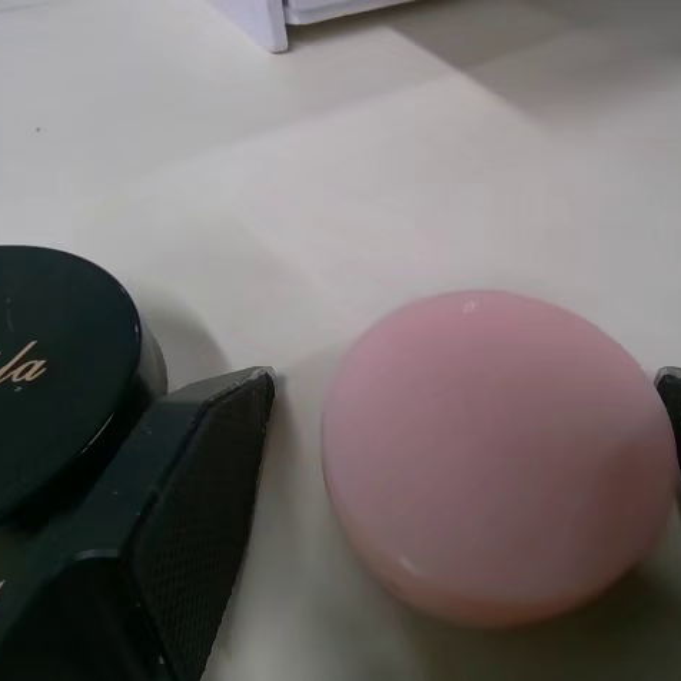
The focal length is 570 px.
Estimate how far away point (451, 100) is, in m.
0.18
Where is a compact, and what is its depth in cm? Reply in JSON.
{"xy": [60, 361], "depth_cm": 8.1}
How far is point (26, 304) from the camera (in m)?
0.09
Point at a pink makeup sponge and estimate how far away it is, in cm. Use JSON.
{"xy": [498, 444], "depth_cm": 7.9}
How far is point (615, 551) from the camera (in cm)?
7.3
